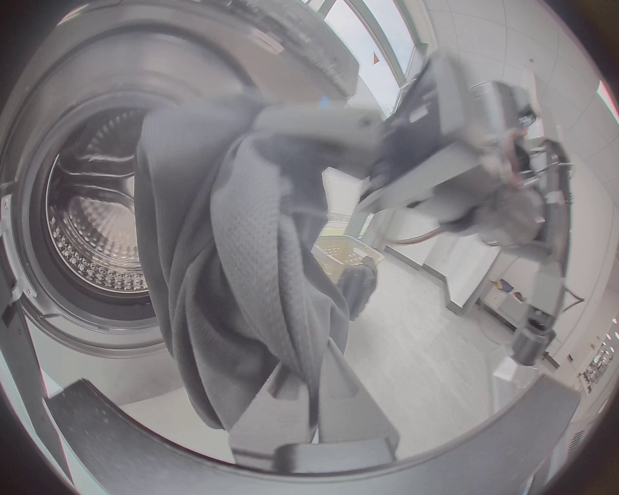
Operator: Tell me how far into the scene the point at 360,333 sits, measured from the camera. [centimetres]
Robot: 76.2
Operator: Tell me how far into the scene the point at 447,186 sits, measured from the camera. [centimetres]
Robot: 6.4
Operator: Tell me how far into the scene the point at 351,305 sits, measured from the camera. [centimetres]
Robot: 59.2
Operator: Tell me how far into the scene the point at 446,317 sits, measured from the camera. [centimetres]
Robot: 114.8
